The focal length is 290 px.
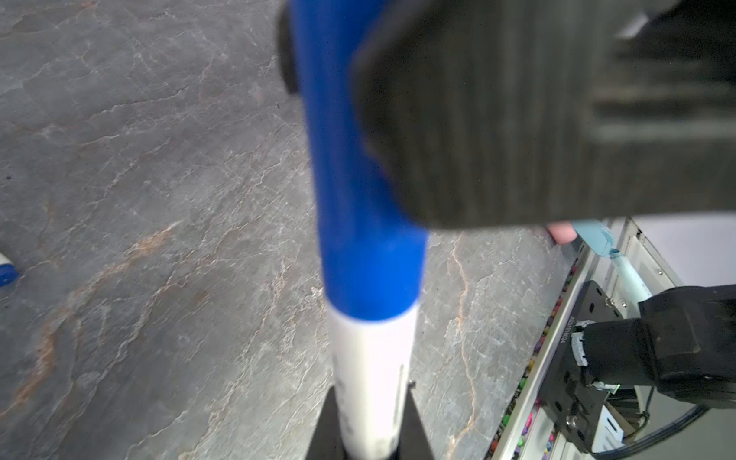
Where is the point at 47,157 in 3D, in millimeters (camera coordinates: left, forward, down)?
(218, 195, -46)

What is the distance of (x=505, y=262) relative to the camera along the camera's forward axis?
1.147ft

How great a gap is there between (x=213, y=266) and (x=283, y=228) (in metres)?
0.06

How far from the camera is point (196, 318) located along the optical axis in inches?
7.78

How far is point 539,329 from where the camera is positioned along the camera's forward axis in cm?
33.4

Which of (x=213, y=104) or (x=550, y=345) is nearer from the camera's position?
(x=213, y=104)

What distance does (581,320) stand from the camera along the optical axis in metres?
0.36

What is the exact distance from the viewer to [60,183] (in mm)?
192

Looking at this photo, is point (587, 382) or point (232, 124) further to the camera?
point (587, 382)

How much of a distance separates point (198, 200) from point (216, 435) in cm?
15.4

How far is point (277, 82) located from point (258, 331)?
0.23m

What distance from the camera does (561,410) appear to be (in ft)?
0.98

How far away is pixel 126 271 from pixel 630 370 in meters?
0.43

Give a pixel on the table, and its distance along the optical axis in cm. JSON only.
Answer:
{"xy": [121, 159], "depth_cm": 21.4}

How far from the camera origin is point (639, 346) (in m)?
0.28

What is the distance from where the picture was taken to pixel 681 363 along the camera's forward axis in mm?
240

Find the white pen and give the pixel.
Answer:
(368, 353)

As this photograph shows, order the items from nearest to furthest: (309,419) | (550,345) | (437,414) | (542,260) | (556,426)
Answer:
(309,419), (437,414), (556,426), (550,345), (542,260)

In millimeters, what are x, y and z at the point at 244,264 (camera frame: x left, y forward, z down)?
(96, 224, 25)
